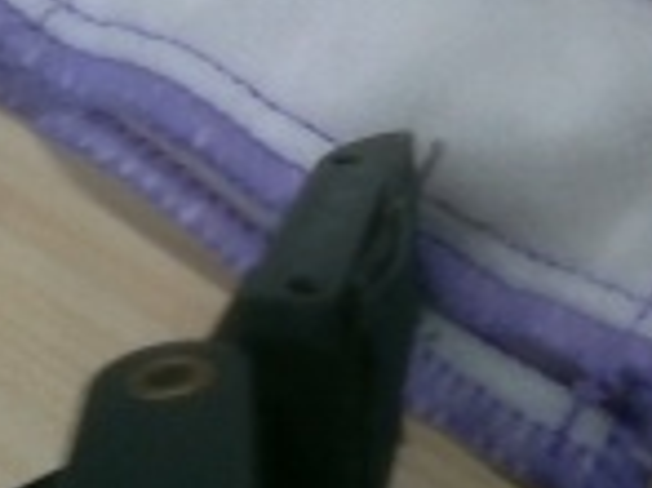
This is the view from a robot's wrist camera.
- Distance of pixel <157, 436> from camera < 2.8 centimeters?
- No.
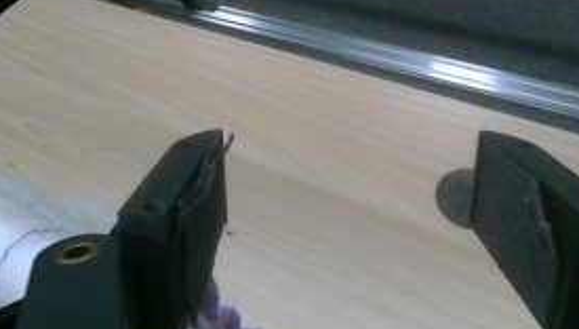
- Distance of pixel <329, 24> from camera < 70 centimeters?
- No.
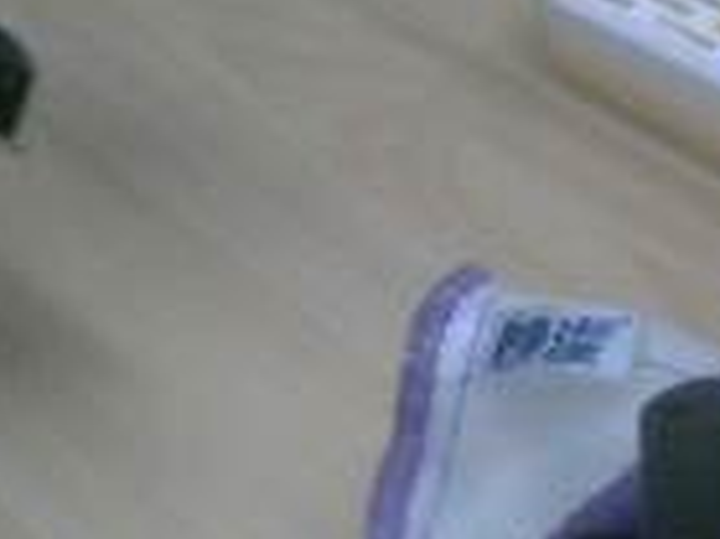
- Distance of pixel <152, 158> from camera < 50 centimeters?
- Yes.
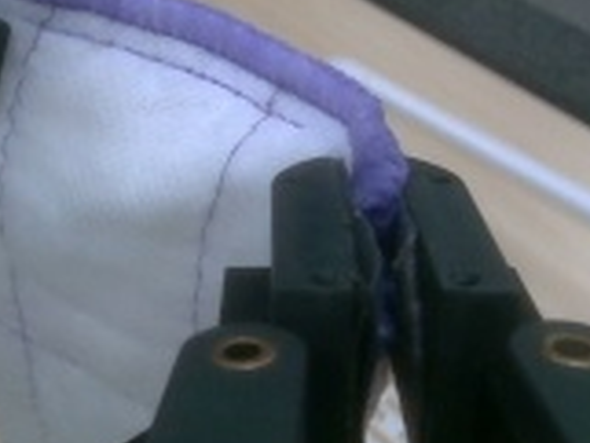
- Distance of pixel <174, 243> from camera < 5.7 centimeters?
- No.
